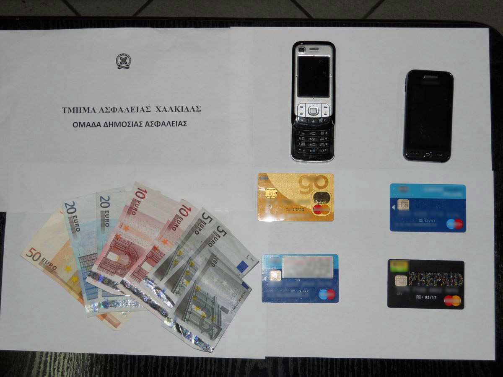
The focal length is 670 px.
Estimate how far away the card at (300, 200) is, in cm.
75.0
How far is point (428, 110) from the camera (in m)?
0.747
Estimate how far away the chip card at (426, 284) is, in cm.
74.4
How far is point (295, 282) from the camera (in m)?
0.744
